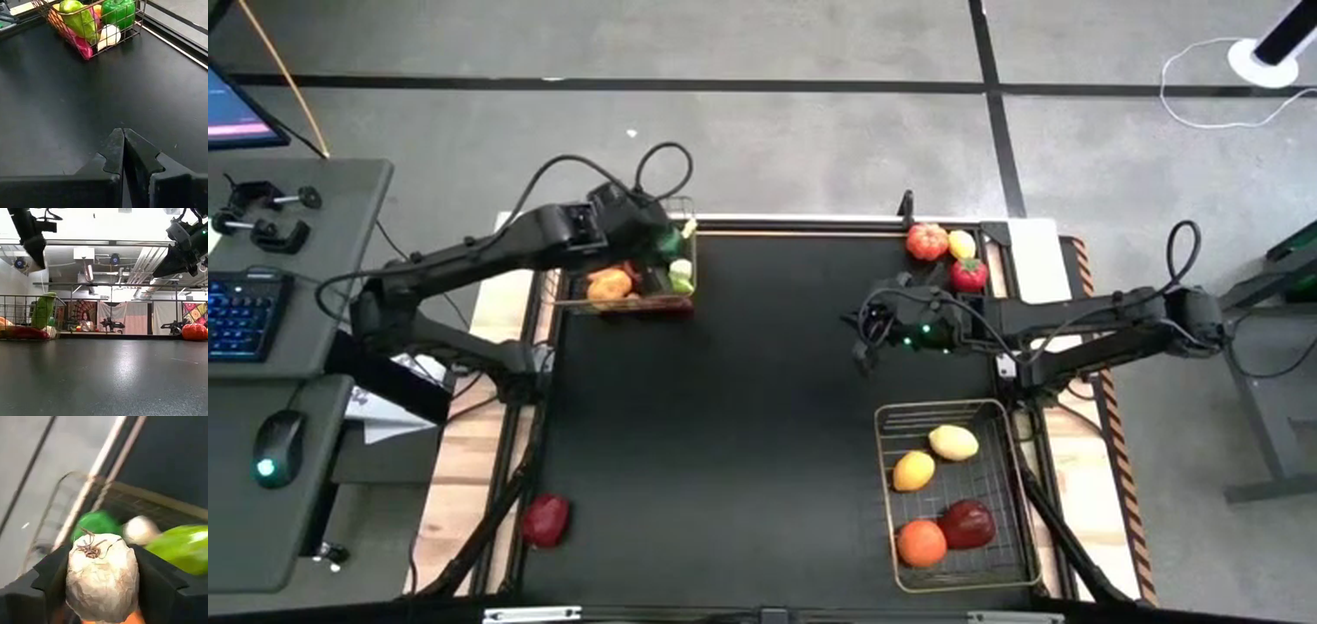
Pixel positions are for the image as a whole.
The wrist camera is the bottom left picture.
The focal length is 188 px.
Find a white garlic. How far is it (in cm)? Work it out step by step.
Position in the image: (101, 572)
Endpoints: (66, 576), (138, 576)
Size in pixels = 138 - 66 = 72 px
Physical size ≈ 3.4 cm
Depth = focal length * physical size / size in pixels = 188 * 3.4 / 72 = 8.9 cm
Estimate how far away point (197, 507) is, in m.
0.280
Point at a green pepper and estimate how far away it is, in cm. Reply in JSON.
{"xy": [96, 523], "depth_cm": 27.7}
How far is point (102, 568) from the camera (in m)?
0.086
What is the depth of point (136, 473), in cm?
33.8
